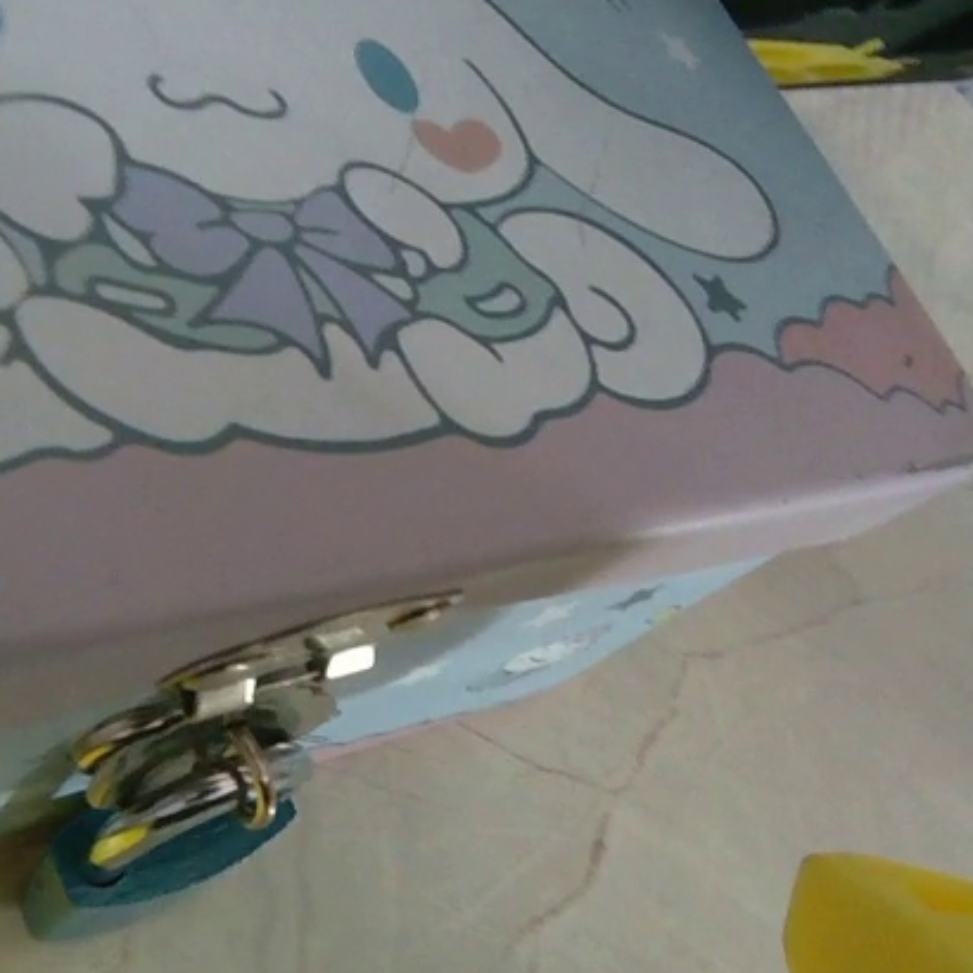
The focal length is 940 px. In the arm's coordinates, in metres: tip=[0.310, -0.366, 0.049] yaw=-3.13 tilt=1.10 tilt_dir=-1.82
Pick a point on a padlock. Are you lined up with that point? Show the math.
Padlock: pixel (195, 772)
Spot straight below the gripper: (274, 958)
Offset right in the picture ~ -0.022 m
Offset up in the picture ~ 0.008 m
Picture right, in the arm's axes = (cos(yaw), sin(yaw)) = (cos(-3.13), sin(-3.13)) = (-1.000, -0.012)
Picture up, in the arm's axes = (-sin(yaw), cos(yaw)) = (0.012, -1.000)
Move = offset right * picture right + offset up * picture up = -0.022 * (-1.000, -0.012) + 0.008 * (0.012, -1.000) = (0.022, -0.008) m
Goal = tip + move = (0.310, -0.366) + (0.022, -0.008) = (0.332, -0.374) m
Length of the move = sqrt(0.022**2 + (-0.008)**2) = 0.023 m
Lined up (within 0.02 m)? 0.023 >= 0.02, so no
